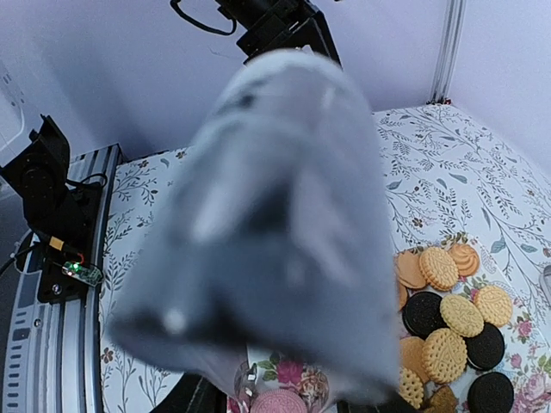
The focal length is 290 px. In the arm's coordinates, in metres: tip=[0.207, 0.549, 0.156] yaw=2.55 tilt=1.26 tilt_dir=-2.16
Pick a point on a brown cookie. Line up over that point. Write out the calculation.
Brown cookie: pixel (408, 271)
Where the gripper would land: (286, 404)
Gap right in the picture: about 0.118 m
Gap up in the picture: about 0.107 m
Picture right, in the arm's axes = (cos(yaw), sin(yaw)) = (cos(2.55), sin(2.55)) = (-0.830, 0.558)
Picture up, in the arm's axes = (-sin(yaw), cos(yaw)) = (-0.558, -0.830)
Move = gap right * picture right + gap up * picture up = 0.118 * (-0.830, 0.558) + 0.107 * (-0.558, -0.830) = (-0.158, -0.023) m
Target = tip + move = (0.207, 0.549) + (-0.158, -0.023) = (0.049, 0.526) m
Distance to move = sqrt((-0.158)^2 + (-0.023)^2) = 0.160 m
Lined up before moving (within 0.02 m)? 0.160 >= 0.02, so no
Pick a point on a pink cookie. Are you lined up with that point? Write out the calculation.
Pink cookie: pixel (274, 400)
Where the gripper would land: (286, 404)
Gap right in the picture: about -0.009 m
Gap up in the picture: about 0.005 m
Picture right, in the arm's axes = (cos(yaw), sin(yaw)) = (cos(2.55), sin(2.55)) = (-0.830, 0.558)
Picture up, in the arm's axes = (-sin(yaw), cos(yaw)) = (-0.558, -0.830)
Move = gap right * picture right + gap up * picture up = -0.009 * (-0.830, 0.558) + 0.005 * (-0.558, -0.830) = (0.005, -0.009) m
Target = tip + move = (0.207, 0.549) + (0.005, -0.009) = (0.212, 0.540) m
Distance to move = sqrt(0.005^2 + (-0.009)^2) = 0.010 m
Lined up (within 0.02 m)? 0.010 < 0.02, so yes
